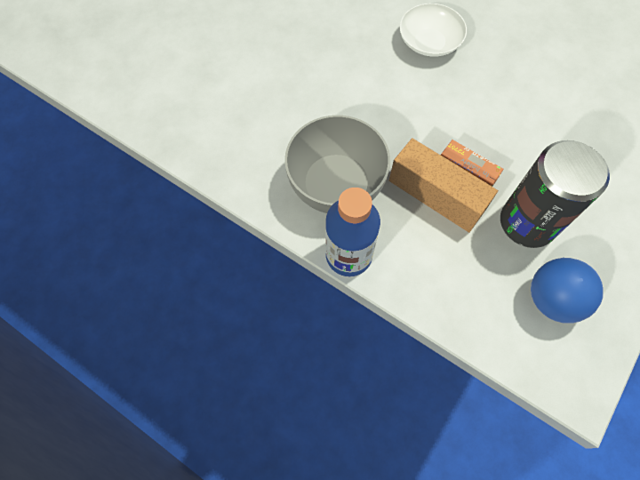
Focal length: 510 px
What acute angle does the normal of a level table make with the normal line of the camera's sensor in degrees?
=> 23°
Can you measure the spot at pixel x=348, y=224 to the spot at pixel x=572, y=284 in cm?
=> 22 cm
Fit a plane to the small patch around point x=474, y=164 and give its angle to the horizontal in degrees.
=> 0°
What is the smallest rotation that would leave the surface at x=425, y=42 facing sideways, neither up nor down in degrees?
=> 90°
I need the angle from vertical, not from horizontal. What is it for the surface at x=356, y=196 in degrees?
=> 90°
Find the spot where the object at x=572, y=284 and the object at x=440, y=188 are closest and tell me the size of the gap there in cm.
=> 8 cm
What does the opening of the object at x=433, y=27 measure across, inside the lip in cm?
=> 8 cm
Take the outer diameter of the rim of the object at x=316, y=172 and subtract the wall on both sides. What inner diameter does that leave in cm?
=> 11 cm
